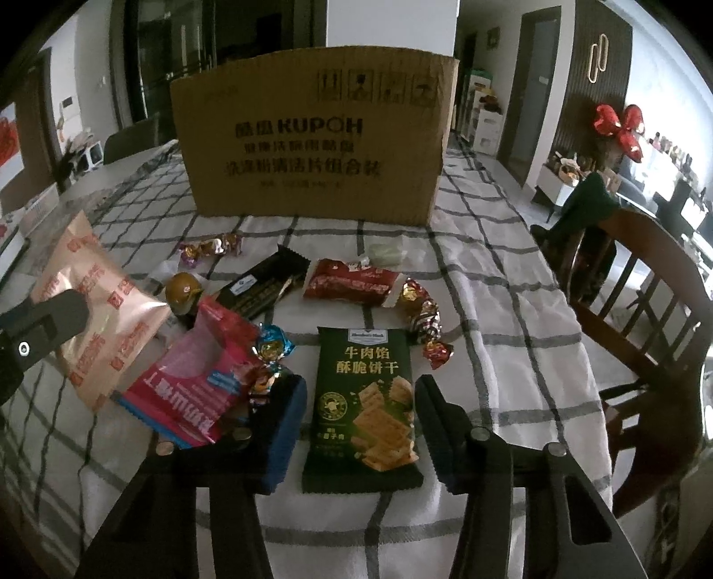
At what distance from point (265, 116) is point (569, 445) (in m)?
0.298

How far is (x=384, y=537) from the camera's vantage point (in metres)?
0.085

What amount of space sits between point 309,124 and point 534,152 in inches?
107.45

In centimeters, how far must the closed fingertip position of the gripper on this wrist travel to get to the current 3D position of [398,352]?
2.4

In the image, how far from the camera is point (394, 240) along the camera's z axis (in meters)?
0.220

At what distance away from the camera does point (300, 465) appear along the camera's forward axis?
0.108 metres

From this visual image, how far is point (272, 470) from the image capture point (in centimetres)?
6.5

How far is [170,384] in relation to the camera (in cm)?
9.8

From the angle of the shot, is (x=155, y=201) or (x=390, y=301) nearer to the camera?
(x=390, y=301)

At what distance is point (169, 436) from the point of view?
90mm

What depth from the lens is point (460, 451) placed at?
0.068 meters

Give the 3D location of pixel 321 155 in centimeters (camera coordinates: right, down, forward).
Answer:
(-3.0, -11.6, 18.7)

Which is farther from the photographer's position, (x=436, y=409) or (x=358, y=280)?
(x=358, y=280)

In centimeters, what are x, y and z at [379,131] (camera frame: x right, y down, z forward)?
(1.3, -12.5, 16.7)

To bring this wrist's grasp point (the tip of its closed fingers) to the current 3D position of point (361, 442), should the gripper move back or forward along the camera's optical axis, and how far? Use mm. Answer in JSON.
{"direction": "back", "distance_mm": 21}

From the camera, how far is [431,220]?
0.786 feet

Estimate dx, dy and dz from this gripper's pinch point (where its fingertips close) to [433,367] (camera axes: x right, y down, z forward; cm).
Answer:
(3.5, -0.6, 0.2)

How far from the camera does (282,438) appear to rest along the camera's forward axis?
78mm

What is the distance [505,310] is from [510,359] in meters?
0.039

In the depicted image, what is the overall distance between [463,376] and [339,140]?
17.9 cm

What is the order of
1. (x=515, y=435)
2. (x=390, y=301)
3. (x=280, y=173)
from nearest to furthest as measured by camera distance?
(x=515, y=435), (x=390, y=301), (x=280, y=173)

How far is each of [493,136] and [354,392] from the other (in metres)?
3.655

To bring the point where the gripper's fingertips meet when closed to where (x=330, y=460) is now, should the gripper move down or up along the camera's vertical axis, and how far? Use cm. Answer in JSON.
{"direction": "down", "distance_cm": 2.9}

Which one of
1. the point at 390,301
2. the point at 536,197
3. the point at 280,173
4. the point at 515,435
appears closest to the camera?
the point at 515,435

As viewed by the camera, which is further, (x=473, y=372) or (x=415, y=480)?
(x=473, y=372)

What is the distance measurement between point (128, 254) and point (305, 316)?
22.3 cm

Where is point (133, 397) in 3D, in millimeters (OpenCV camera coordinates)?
(-105, 42, 89)
